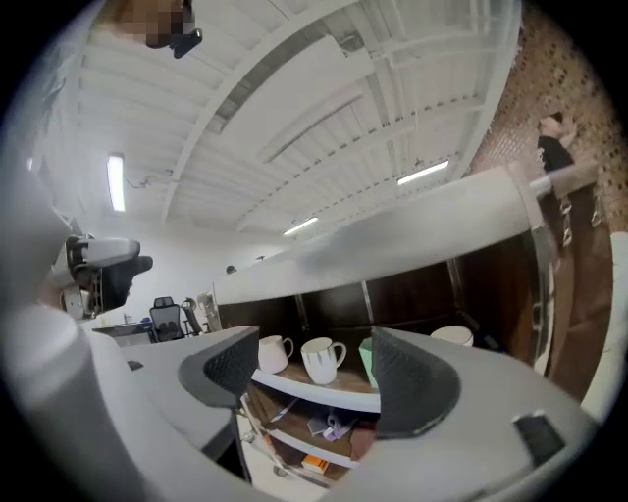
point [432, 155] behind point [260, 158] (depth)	2.9 ft.
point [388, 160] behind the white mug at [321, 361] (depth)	8.0 ft.
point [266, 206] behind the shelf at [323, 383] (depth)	9.5 ft.
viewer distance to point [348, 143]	7.0 ft.
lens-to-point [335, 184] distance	10.8 ft.
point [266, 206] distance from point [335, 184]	5.5 ft.
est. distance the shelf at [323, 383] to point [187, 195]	10.9 ft.
